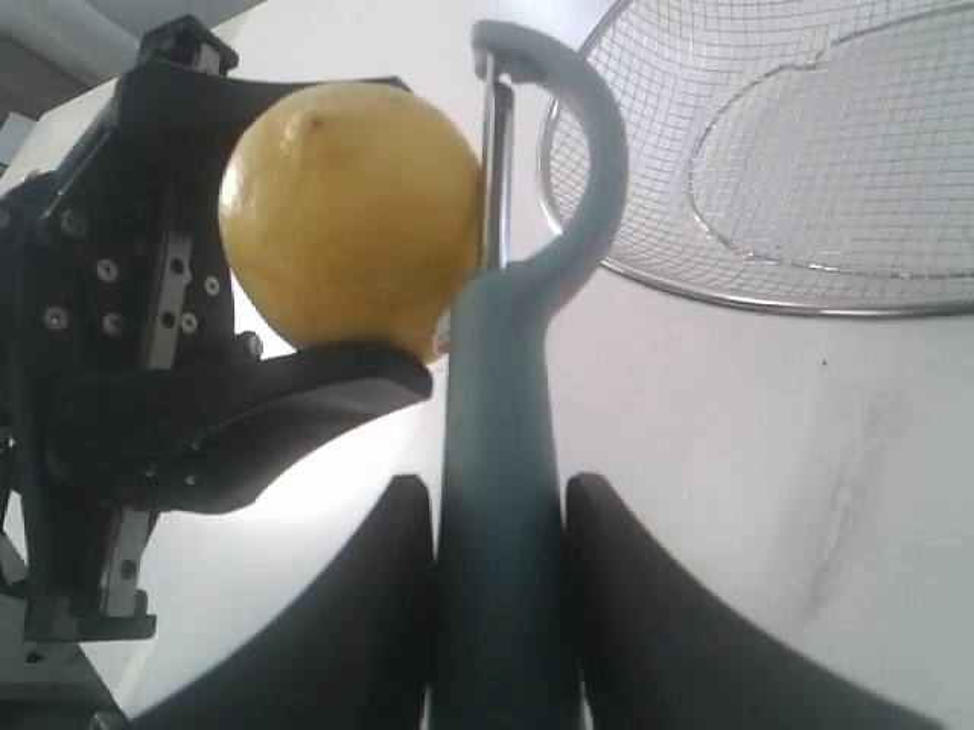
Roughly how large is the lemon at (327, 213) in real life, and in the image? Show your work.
Actual size ≈ 5.1 cm
Edges: (220, 201), (479, 231)
Size in pixels = √((479 − 220)² + (231 − 201)²) = 261 px
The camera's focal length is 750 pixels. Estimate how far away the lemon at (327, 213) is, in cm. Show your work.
Distance = focal length × actual size / size in pixels = 750 × 5.1 / 261 = 14.7 cm
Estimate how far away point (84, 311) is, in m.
0.18
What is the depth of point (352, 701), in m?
0.07
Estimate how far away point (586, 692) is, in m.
0.10
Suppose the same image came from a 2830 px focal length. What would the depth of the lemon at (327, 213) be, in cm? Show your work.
Distance = focal length × actual size / size in pixels = 2830 × 5.1 / 261 = 55.3 cm
